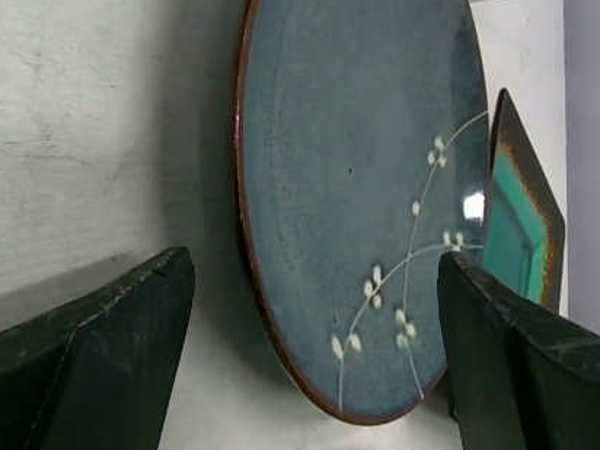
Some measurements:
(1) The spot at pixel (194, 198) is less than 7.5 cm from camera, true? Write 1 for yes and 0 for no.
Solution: 0
